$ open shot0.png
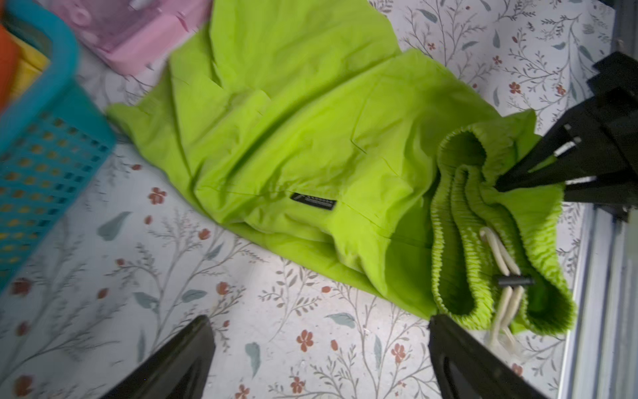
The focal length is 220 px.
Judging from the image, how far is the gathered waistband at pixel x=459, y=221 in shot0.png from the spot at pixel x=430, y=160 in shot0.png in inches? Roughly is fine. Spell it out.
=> three inches
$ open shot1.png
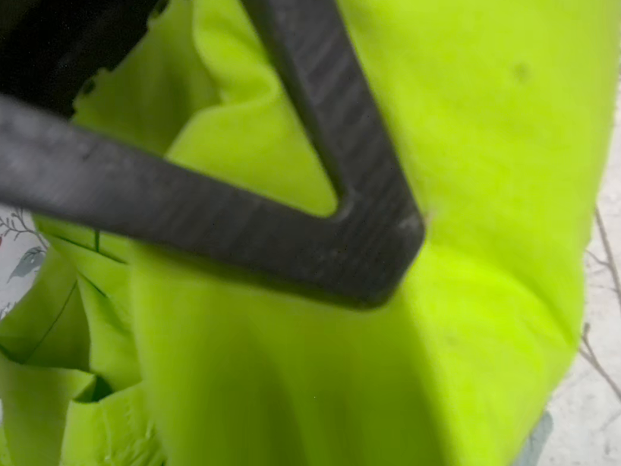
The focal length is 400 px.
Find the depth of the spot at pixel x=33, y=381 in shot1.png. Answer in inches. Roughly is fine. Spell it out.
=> seven inches
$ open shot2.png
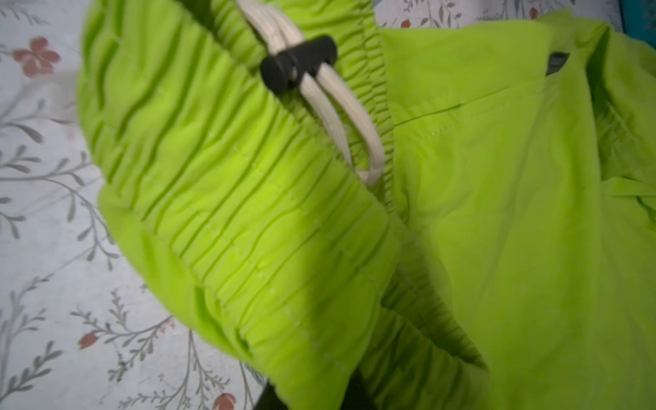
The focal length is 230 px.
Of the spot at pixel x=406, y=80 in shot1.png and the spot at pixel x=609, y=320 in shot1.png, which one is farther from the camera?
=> the spot at pixel x=609, y=320 in shot1.png
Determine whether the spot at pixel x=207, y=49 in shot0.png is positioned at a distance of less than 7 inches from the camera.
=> nope
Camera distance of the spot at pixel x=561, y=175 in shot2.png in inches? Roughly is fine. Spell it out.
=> eight inches
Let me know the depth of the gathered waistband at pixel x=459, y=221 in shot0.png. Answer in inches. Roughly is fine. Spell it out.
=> eight inches
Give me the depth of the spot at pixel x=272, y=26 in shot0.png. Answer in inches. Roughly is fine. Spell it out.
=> ten inches
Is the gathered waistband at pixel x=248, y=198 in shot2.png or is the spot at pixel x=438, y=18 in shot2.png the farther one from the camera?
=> the spot at pixel x=438, y=18 in shot2.png
